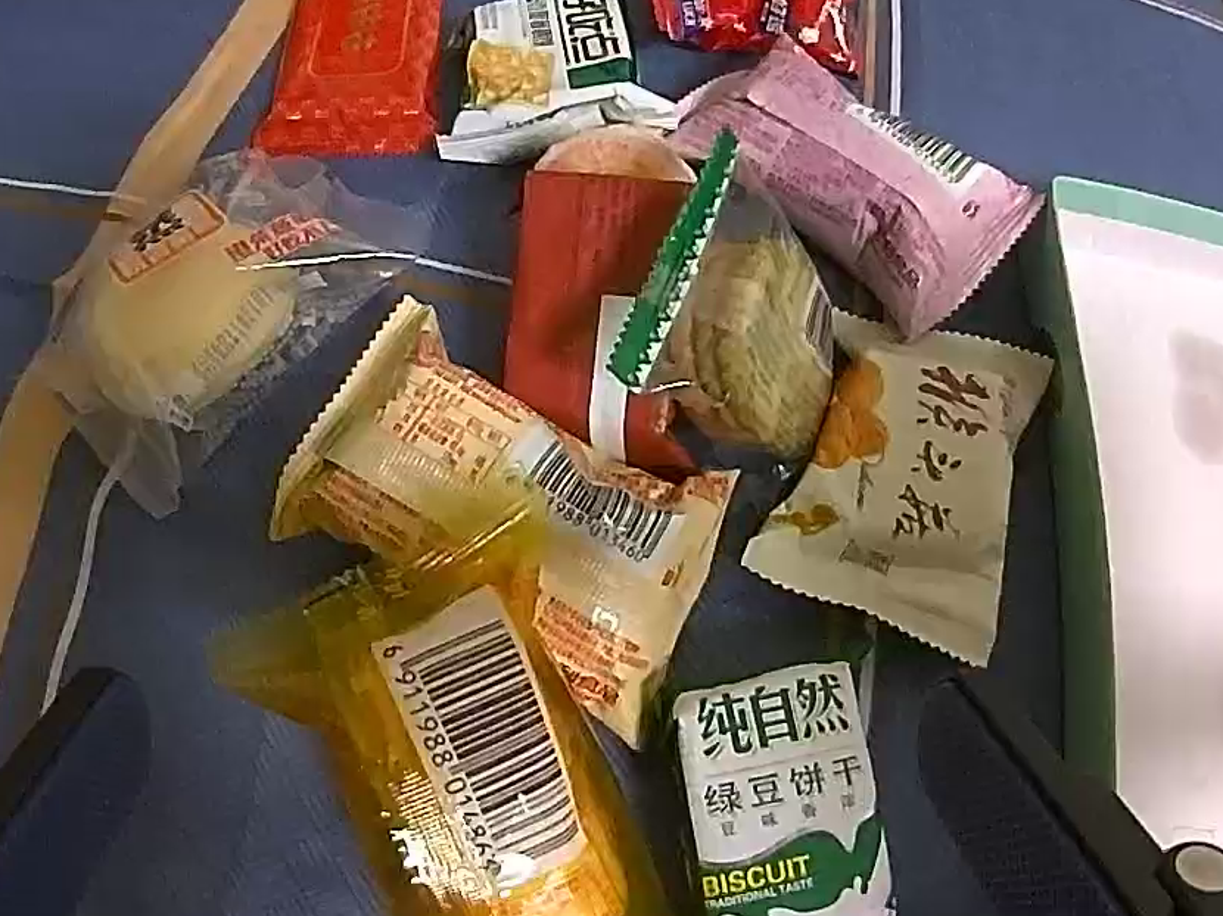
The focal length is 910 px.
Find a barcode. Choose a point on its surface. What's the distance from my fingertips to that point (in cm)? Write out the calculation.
Where the fingertips would meet: at (527, 652), depth ≈ 13.1 cm
Barcode: at (603, 511), depth ≈ 18.6 cm
Ahead = object depth − fingertip depth = 18.6 − 13.1 = 5.5 cm
Right of the fingertips ≈ 1.5 cm
Down from the fingertips ≈ -1.5 cm
Distance = √(ahead² + right² + down²) = √(5.5² + 1.5² + (-1.5)²) = 5.9 cm
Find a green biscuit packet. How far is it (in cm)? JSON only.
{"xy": [774, 751], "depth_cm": 17.2}
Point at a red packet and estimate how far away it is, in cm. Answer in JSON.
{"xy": [366, 40], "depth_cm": 28.5}
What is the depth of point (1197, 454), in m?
0.22
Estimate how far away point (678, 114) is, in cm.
25.7
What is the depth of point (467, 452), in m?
0.19
